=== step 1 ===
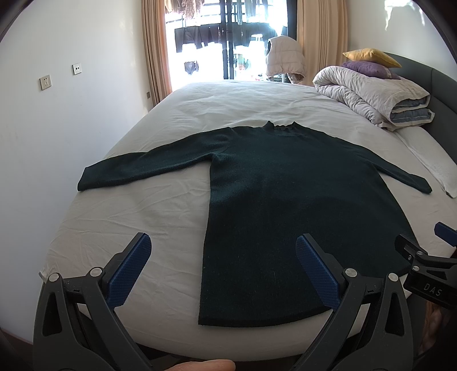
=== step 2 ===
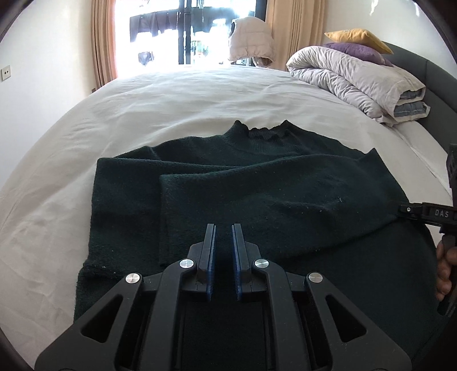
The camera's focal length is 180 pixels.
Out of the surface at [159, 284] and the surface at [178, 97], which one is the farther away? the surface at [178, 97]
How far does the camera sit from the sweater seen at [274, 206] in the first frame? approx. 31.8 centimetres
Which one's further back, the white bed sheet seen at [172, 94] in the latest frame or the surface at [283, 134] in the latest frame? the white bed sheet seen at [172, 94] in the latest frame
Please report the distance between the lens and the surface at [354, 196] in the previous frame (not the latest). approx. 33.1 centimetres
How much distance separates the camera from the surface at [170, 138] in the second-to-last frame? approx. 52.4 centimetres
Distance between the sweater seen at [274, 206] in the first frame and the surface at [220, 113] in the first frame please approx. 51.4 centimetres
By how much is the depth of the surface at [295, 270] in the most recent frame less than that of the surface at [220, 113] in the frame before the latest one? 55.9 centimetres
